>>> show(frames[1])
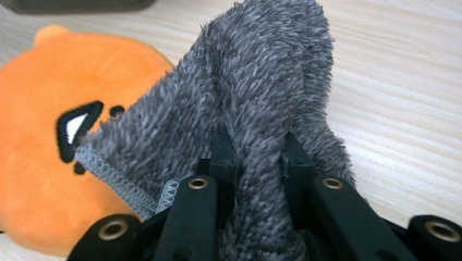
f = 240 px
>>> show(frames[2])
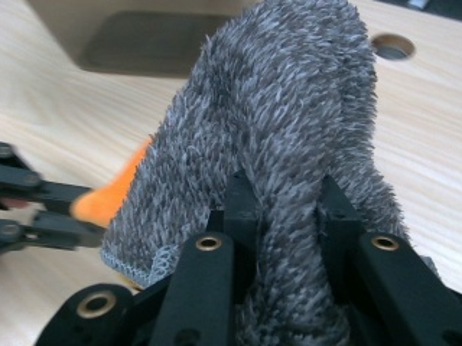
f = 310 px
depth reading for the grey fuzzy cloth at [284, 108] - 8.8 centimetres
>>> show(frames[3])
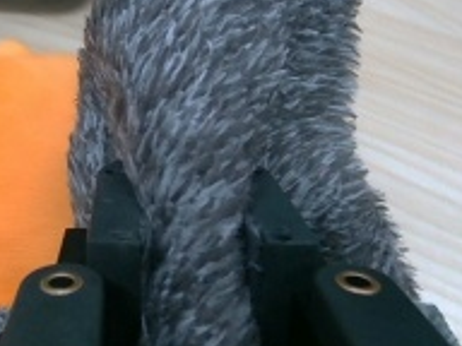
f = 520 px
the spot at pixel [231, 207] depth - 8.3 centimetres
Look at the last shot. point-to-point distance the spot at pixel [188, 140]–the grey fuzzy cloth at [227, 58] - 1.6 centimetres
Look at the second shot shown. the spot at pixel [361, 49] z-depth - 11.4 centimetres
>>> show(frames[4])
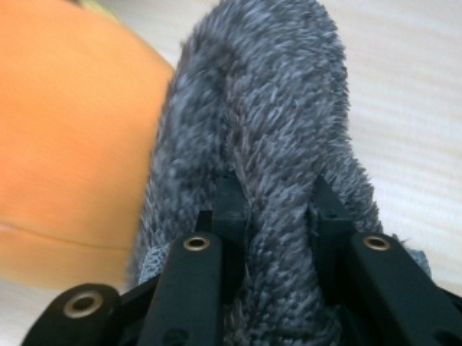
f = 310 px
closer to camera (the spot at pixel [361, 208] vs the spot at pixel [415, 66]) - the spot at pixel [361, 208]
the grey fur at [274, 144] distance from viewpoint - 8.2 centimetres
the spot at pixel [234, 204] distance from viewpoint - 8.1 centimetres
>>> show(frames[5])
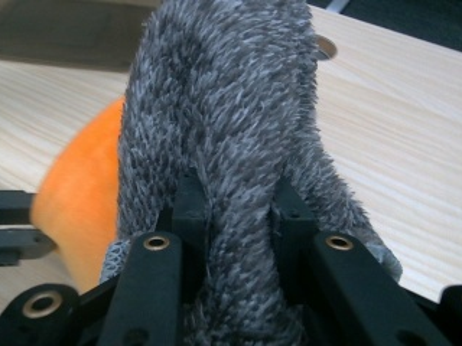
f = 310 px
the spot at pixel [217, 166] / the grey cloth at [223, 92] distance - 2.0 centimetres
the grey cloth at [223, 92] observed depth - 8.5 centimetres
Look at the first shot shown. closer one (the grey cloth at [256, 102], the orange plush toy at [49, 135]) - the grey cloth
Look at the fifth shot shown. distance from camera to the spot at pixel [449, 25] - 164.6 centimetres
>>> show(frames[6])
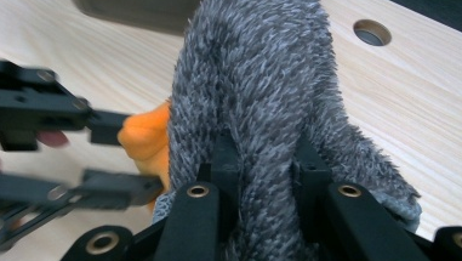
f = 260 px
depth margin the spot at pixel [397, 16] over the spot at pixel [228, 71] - 27.4 centimetres
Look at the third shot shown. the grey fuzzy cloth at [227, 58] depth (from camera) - 8.9 centimetres
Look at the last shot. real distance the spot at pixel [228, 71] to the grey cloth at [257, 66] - 1.0 centimetres
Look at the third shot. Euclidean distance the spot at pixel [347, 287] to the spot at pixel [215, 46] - 4.3 centimetres
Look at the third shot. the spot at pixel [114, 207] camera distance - 8.2 centimetres
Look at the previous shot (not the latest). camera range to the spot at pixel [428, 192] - 26.3 centimetres
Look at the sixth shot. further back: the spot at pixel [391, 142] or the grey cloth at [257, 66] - the spot at pixel [391, 142]
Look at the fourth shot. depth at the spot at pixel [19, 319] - 16.4 centimetres
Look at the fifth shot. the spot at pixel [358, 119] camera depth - 30.1 centimetres
